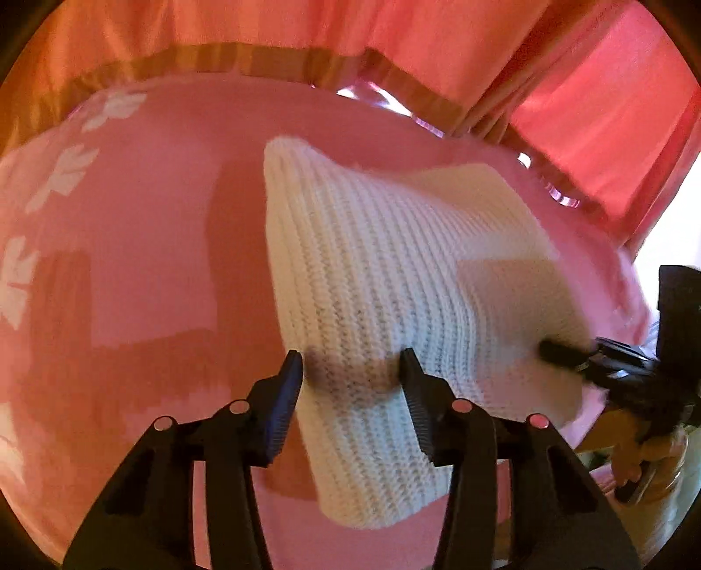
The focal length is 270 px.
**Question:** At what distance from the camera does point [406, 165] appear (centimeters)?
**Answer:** 32.0cm.

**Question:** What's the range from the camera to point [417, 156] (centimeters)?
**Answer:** 34.2cm.

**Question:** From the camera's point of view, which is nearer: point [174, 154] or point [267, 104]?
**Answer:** Point [174, 154].

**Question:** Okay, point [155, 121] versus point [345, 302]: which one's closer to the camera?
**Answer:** Point [345, 302].

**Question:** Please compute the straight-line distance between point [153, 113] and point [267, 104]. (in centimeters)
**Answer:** 15.9cm.

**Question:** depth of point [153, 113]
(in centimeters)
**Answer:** 22.2cm.

